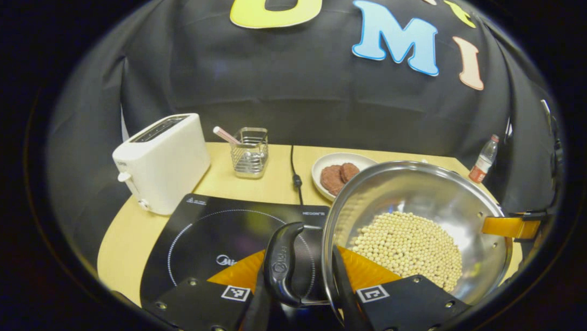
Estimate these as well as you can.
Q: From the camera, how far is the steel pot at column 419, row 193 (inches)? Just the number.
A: 8.4
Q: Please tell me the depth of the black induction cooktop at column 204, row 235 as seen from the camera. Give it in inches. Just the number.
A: 8.6
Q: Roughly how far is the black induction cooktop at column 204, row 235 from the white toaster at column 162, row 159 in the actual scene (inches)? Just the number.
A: 7.1
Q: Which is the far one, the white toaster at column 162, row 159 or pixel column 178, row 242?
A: white toaster at column 162, row 159
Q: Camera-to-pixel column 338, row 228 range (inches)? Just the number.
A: 6.4
